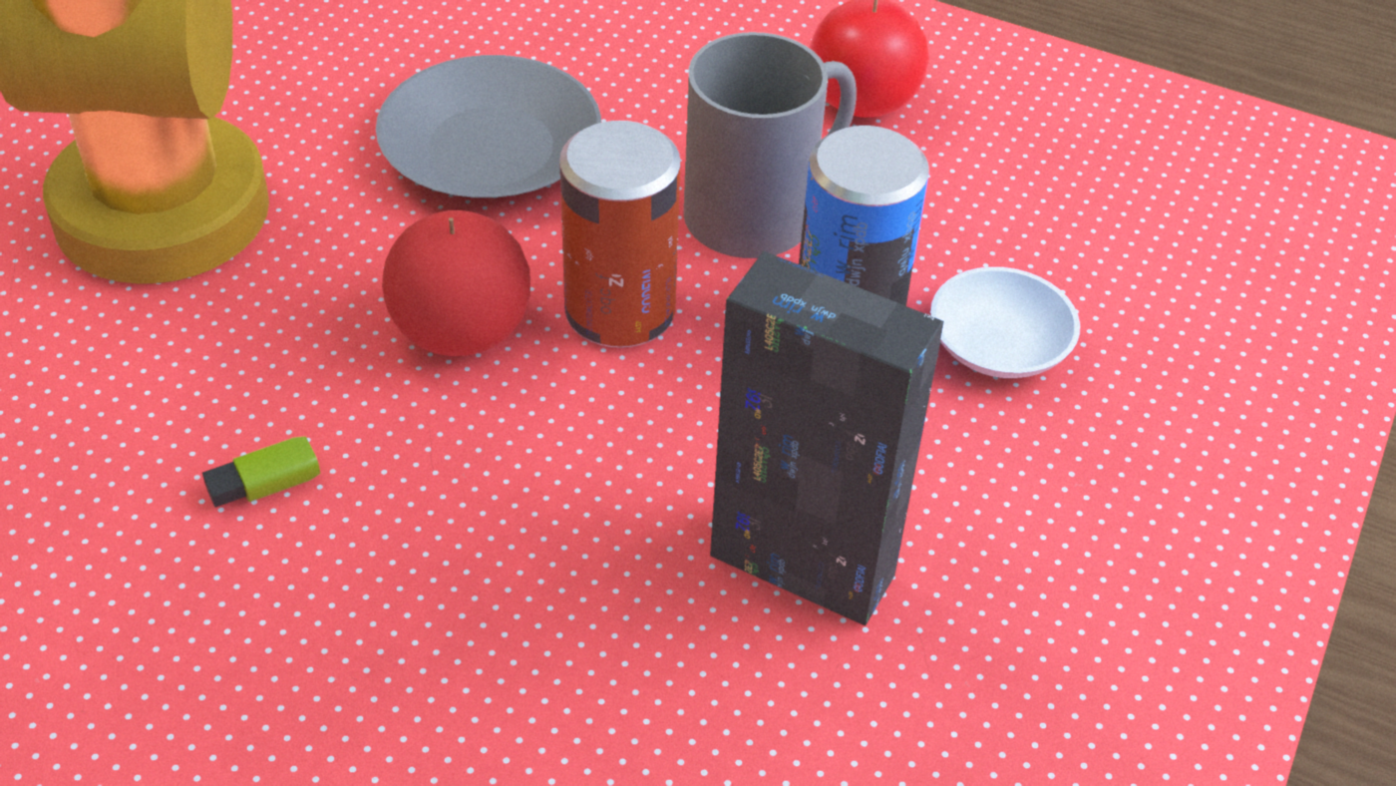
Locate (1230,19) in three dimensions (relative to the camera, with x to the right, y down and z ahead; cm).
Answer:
(75.7, -53.1, 249.8)

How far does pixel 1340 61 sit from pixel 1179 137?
1.412 metres

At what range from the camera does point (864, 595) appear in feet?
2.901

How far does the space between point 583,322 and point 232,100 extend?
32.7 cm

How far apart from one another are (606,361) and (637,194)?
0.121 m

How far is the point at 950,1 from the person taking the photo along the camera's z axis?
2.505 m

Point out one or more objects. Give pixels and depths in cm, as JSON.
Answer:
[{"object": "plug", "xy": [262, 472], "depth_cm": 93.6}, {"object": "box", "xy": [819, 433], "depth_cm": 81.8}]

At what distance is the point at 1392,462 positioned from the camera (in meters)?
1.942

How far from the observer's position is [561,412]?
994 mm

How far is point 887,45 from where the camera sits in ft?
3.703

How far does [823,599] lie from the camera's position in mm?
904

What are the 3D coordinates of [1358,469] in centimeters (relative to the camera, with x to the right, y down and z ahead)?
(37.0, 4.3, 98.5)

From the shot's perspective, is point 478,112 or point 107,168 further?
point 478,112

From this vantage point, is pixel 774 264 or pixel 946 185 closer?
pixel 774 264

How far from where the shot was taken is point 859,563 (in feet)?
2.849

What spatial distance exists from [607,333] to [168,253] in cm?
26.4

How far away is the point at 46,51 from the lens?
0.946 metres
